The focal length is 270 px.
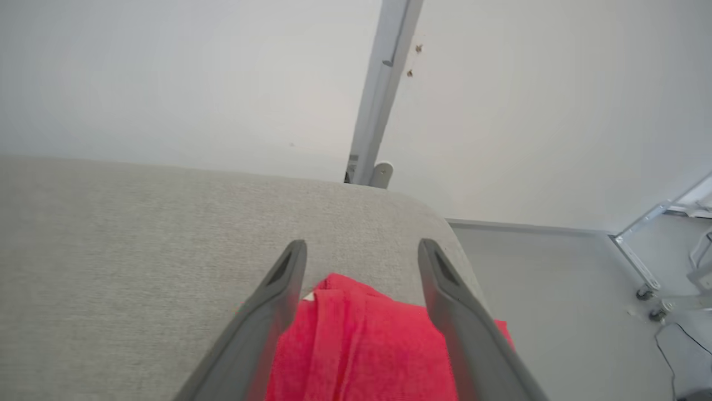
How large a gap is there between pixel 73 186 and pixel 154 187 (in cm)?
7.7

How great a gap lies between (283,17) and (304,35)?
0.110 feet

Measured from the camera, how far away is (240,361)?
0.062 meters

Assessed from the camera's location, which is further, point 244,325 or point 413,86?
point 413,86

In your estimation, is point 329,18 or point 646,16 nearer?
point 329,18

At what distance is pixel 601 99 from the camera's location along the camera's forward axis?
616 millimetres

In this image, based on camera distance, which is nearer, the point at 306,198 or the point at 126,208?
the point at 126,208

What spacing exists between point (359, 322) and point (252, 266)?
116 millimetres

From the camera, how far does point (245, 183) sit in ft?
1.137

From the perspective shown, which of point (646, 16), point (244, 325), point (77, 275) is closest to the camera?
point (244, 325)

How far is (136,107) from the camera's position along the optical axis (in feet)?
1.274

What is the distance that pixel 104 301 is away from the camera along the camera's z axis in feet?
0.672

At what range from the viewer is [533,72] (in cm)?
54.7

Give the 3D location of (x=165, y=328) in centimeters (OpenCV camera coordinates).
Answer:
(-14.3, 9.7, 20.4)

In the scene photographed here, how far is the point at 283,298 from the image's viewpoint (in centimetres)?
8.2

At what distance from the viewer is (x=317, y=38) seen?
0.377 meters

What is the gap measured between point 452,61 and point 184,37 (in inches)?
16.79

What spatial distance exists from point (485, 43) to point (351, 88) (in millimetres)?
265

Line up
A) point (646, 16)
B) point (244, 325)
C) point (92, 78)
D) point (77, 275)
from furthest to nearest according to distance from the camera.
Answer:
point (646, 16) > point (92, 78) > point (77, 275) > point (244, 325)

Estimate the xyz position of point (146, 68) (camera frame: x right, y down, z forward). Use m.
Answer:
(-0.278, -0.177, 0.357)

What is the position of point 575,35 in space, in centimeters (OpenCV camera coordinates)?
(42.9, -32.0, 50.8)

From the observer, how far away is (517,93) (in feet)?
1.894

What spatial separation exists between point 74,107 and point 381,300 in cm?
48.8
